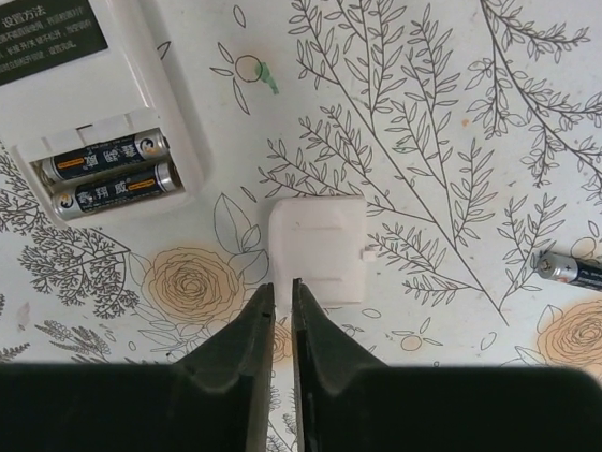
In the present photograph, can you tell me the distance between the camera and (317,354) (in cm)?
8.5

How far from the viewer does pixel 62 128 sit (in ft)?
0.398

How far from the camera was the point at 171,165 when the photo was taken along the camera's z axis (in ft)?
0.437

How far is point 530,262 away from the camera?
0.166 m

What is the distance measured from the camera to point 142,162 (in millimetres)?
134

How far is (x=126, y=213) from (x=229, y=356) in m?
0.077

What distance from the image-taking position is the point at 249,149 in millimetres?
143

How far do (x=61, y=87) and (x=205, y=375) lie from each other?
9.3 cm

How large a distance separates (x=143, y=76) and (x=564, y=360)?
0.679 ft

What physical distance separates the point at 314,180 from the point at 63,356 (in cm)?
14.5

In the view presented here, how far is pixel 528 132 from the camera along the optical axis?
0.141m

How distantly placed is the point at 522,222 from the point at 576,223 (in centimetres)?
2.0

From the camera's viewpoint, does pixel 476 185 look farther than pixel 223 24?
Yes

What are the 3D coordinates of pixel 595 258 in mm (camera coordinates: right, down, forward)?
(114, 13, 165)

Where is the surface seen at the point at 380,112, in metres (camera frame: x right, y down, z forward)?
(0.025, -0.037, 0.138)

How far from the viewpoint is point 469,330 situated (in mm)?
183

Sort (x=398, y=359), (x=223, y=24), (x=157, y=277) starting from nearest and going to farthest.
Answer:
(x=223, y=24) → (x=157, y=277) → (x=398, y=359)

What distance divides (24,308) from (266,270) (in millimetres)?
108

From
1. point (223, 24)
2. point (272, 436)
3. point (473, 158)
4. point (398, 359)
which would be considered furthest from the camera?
point (272, 436)

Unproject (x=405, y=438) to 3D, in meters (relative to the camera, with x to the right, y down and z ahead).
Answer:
(0.009, 0.019, 0.038)

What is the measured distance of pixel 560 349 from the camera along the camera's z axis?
0.189 meters

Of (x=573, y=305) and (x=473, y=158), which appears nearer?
(x=473, y=158)
